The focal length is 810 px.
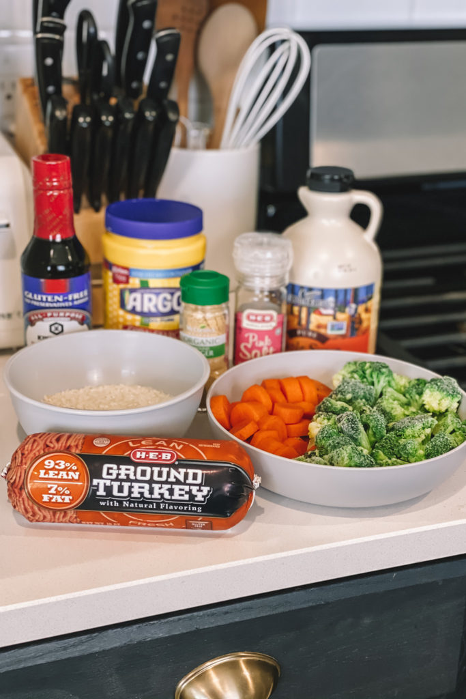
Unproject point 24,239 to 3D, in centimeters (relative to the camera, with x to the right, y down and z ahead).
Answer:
(-26, -14, 100)

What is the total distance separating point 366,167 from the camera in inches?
53.1

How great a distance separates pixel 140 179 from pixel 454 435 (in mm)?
521

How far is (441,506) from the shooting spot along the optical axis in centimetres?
74

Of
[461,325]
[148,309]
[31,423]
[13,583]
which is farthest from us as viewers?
[461,325]

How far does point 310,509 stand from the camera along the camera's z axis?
0.73m

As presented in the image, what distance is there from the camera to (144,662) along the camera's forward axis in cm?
68

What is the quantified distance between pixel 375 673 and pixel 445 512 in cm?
17

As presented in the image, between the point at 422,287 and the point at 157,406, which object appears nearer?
the point at 157,406

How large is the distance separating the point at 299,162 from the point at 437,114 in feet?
0.92

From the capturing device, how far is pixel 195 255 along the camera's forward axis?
91 cm

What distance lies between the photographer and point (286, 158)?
1284mm

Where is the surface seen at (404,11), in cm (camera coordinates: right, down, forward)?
(30, -59, 140)

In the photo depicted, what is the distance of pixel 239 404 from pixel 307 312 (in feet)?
0.63

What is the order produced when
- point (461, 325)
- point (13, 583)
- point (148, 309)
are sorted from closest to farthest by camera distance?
point (13, 583)
point (148, 309)
point (461, 325)

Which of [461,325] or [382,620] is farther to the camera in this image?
[461,325]

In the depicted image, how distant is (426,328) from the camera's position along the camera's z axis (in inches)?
46.8

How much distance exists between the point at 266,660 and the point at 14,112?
2.90 ft

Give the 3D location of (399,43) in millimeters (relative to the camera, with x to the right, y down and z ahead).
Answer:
(273, -503, 1326)

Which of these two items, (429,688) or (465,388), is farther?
(465,388)

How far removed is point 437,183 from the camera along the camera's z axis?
1.41 metres

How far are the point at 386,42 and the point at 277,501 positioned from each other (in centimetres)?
88

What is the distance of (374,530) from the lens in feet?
2.31
